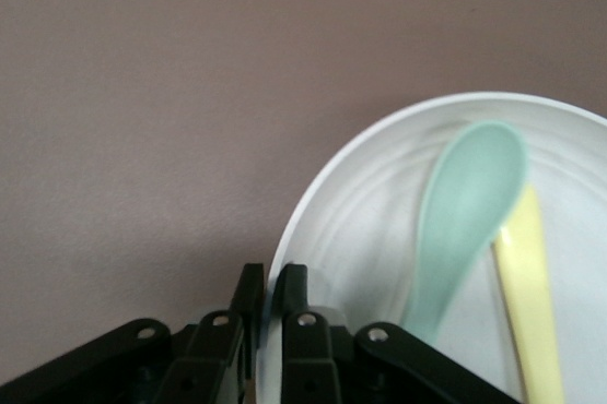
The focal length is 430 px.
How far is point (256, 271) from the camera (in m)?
0.156
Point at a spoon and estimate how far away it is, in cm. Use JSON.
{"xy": [478, 177], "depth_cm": 19.2}
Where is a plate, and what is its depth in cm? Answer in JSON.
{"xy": [352, 226], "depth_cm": 18.6}
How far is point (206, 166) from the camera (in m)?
0.195
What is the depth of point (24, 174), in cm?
19.0
